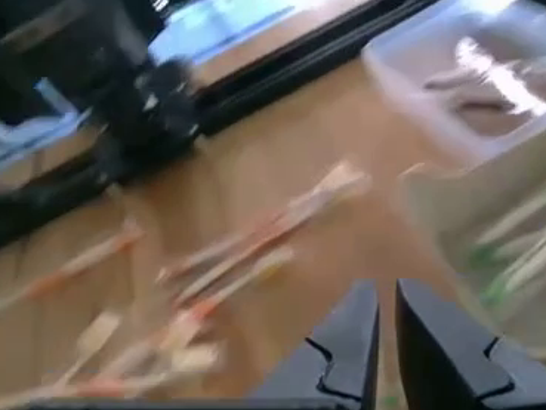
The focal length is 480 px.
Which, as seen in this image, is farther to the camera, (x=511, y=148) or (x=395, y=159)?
(x=395, y=159)

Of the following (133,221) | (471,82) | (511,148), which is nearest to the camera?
(511,148)

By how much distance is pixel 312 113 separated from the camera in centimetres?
50.2

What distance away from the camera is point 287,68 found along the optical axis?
1.814 ft

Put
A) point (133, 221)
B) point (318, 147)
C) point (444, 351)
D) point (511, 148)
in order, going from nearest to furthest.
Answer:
point (444, 351)
point (511, 148)
point (318, 147)
point (133, 221)

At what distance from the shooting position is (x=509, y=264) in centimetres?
26.5

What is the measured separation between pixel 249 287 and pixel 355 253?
0.287 feet

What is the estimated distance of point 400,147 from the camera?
1.357ft

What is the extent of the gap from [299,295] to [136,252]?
18.6cm

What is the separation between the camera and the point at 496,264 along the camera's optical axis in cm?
27.5

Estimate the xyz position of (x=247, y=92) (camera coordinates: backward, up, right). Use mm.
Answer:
(-551, 126, -26)

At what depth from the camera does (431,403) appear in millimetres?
74

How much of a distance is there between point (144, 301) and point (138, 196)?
147mm

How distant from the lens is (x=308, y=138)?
477mm

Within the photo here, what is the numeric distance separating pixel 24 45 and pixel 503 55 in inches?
13.59

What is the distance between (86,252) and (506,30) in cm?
44.2

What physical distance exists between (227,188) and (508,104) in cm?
26.7

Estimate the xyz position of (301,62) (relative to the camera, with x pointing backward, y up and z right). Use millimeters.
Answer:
(-548, 161, 33)

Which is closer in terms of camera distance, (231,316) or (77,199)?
(231,316)

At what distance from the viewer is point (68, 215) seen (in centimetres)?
56.5

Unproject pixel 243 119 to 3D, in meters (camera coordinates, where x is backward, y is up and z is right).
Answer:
(-0.551, 0.096, -0.031)

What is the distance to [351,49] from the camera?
0.537 metres
